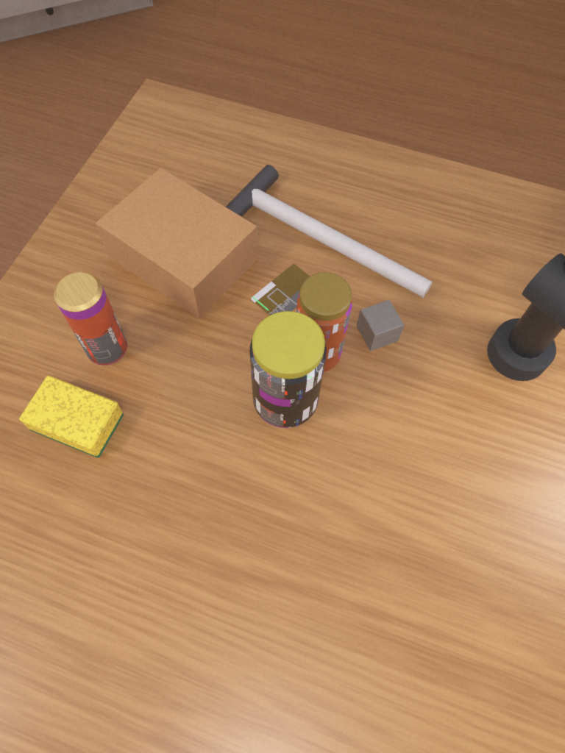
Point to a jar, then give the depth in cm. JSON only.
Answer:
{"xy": [327, 310], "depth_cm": 62.9}

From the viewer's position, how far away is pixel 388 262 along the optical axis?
80.0 cm

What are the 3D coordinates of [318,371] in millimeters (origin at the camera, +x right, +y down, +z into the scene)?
(38, -5, 610)

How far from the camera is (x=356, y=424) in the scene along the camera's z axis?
71.9cm

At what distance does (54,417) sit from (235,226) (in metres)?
0.331

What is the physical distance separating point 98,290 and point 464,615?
530 millimetres

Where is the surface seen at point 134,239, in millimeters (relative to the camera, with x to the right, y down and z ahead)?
(-191, -178, 755)

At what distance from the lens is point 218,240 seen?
75.6cm

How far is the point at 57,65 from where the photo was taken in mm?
2034

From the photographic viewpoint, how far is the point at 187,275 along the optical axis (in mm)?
731

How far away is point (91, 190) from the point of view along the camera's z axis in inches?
34.80

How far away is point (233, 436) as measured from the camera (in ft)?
2.327

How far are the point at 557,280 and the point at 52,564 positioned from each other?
624mm

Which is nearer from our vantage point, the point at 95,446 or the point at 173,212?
the point at 95,446

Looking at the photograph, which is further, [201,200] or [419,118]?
[419,118]

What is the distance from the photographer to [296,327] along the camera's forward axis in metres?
0.610

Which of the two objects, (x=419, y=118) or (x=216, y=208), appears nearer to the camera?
(x=216, y=208)

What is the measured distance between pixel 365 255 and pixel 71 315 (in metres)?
0.398
